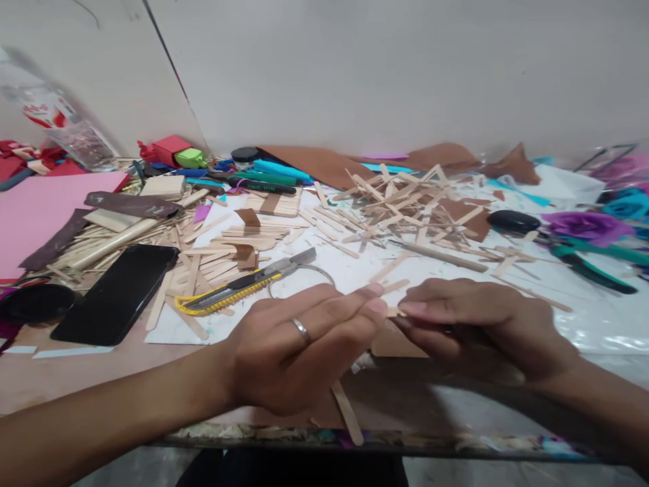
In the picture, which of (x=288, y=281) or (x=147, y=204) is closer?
(x=288, y=281)

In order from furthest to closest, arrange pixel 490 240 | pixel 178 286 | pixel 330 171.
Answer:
pixel 330 171 → pixel 490 240 → pixel 178 286

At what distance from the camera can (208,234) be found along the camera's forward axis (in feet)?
1.022

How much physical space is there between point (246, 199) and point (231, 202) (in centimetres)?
3.0

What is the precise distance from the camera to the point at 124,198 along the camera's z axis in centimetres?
32.8

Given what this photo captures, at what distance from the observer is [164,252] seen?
0.276 m

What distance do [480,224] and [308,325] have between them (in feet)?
1.280

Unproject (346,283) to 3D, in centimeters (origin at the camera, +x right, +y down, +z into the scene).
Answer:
(2.6, 6.7, 27.6)

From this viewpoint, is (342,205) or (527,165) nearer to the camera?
(342,205)

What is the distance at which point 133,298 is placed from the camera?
0.763 ft

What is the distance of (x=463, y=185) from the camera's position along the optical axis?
0.438 metres

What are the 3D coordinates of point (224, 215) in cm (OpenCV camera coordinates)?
(-16.8, -6.1, 34.2)

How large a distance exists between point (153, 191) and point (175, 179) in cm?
6.0

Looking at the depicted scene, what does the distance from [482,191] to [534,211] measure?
0.091 metres

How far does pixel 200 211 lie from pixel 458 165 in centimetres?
48.2

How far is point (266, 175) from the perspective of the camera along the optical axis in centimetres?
40.8

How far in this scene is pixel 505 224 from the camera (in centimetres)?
36.9

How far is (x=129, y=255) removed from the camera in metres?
0.268

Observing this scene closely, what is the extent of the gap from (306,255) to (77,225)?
368mm

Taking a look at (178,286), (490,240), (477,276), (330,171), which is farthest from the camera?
(330,171)

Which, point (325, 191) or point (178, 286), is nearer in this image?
point (178, 286)

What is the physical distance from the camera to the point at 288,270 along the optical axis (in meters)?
0.270

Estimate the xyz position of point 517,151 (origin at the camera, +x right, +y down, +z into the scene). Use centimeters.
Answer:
(34.4, -22.0, 43.8)
